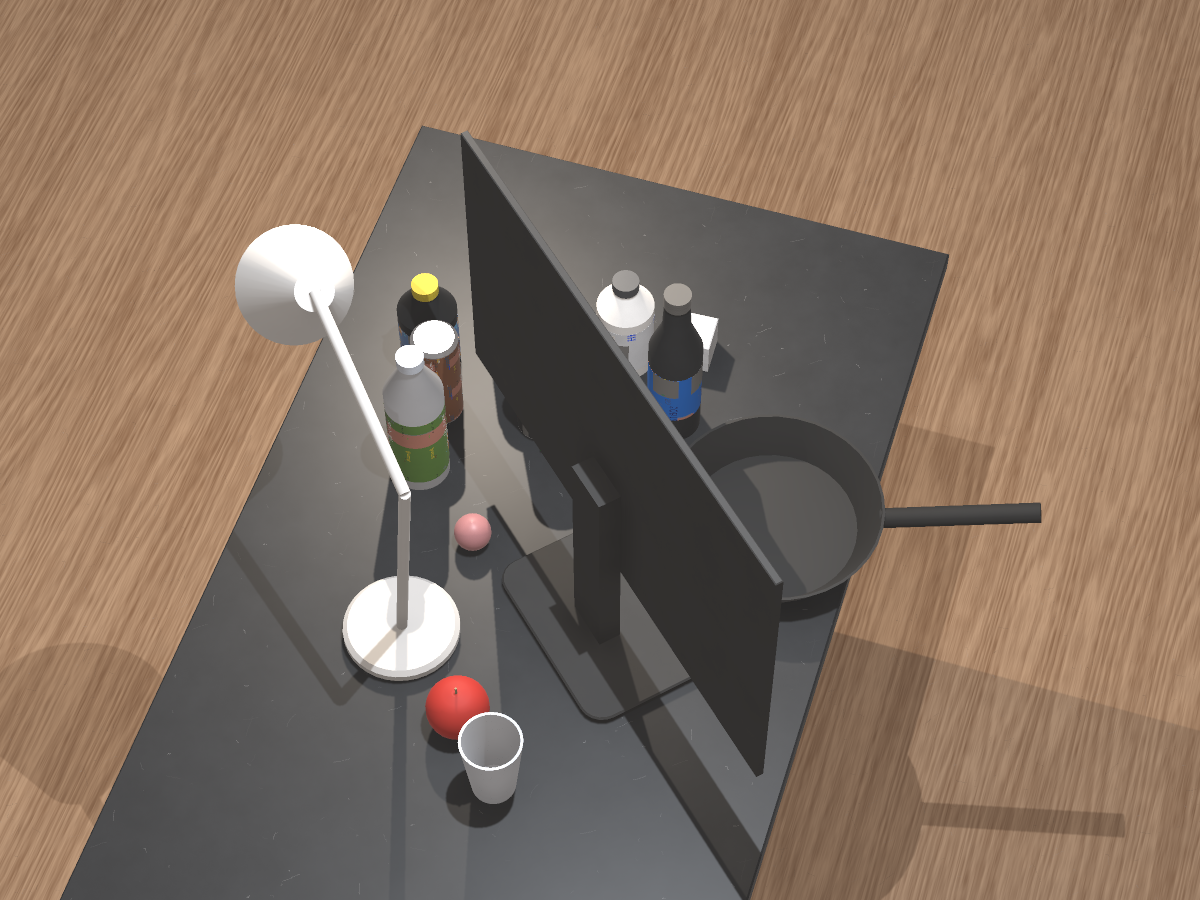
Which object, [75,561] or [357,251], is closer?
[75,561]

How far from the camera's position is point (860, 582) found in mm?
3805

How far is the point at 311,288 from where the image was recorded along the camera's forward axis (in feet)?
8.37

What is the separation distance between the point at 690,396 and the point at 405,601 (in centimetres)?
40.5

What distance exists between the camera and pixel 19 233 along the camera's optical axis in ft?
13.66

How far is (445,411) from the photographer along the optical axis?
2.88m

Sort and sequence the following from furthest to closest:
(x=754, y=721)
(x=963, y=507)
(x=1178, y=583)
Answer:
(x=1178, y=583) > (x=963, y=507) > (x=754, y=721)

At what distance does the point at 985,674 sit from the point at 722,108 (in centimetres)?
109.8

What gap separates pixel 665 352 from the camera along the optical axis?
2.87m

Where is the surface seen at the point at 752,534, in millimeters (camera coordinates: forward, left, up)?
(2916, -167, -93)

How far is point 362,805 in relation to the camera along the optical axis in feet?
8.98

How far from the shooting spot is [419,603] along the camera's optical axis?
2.85m

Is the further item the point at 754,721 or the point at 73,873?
the point at 73,873

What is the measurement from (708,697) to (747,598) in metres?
0.27

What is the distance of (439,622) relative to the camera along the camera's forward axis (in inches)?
111.74

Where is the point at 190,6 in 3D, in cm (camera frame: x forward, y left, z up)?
(443.2, 68.1, 73.8)

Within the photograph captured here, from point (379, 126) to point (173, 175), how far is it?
33.8cm

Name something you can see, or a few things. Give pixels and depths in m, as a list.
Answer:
- pan (817,499): 2.941 m
- monitor (616,499): 2.614 m
